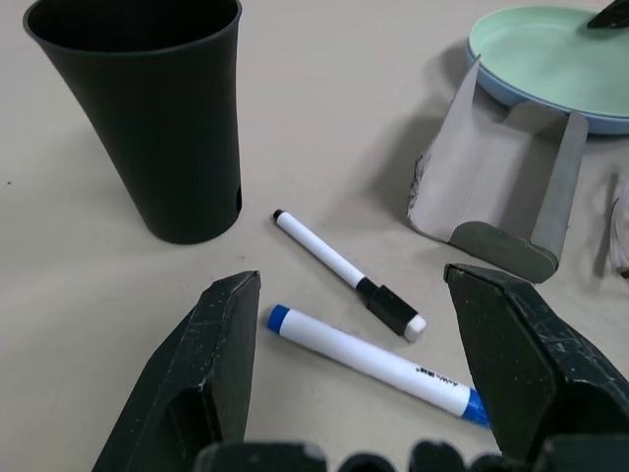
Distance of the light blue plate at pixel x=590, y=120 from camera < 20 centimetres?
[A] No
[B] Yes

[A]

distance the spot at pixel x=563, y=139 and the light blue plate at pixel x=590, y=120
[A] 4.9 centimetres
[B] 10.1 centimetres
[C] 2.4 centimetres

[A]

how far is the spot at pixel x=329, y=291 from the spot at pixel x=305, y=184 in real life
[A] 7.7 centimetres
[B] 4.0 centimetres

[A]

